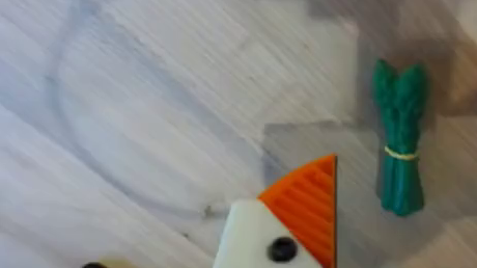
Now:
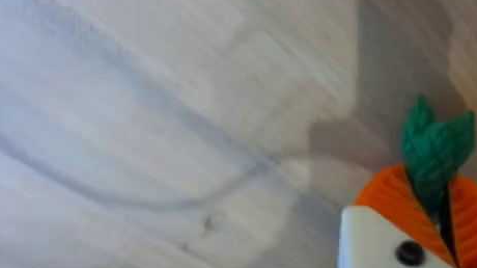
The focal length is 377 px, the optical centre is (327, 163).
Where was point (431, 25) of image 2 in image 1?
[384, 39]
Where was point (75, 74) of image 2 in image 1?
[115, 74]
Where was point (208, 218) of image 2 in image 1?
[209, 205]
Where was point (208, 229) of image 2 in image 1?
[208, 216]
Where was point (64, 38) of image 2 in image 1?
[111, 47]
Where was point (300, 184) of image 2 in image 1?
[286, 172]
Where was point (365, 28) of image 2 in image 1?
[335, 41]
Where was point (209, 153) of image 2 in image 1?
[213, 142]
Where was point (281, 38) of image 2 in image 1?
[272, 48]
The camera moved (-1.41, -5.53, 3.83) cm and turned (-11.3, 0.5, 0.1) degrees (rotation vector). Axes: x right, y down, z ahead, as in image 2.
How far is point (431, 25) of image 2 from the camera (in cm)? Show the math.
Same point in image 1: (384, 39)
Lens distortion: small
Corrected for the turn = (384, 39) rotated by (11.3, -0.5, -0.1) degrees = (385, -50)
Parallax in y = -50 - 25 = -75 px
Pixels from centre = -50 - 163 = -213 px
Depth = (focal length * move down - pixels from centre * move ahead) / parallax = (377 * (-5.53) - (-213) * 3.83) / (-75) = (-2084.81 - (-815.79)) / (-75) = -1269.02 / (-75) = 16.9 cm
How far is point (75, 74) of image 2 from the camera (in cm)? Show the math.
Same point in image 1: (115, 74)
Lens distortion: small
Corrected for the turn = (115, 74) rotated by (11.3, -0.5, -0.1) degrees = (95, -10)
Parallax in y = -10 - 74 = -84 px
Pixels from centre = -10 - 163 = -173 px
Depth = (focal length * move down - pixels from centre * move ahead) / parallax = (377 * (-5.53) - (-173) * 3.83) / (-84) = (-2084.81 - (-662.59)) / (-84) = -1422.22 / (-84) = 16.9 cm
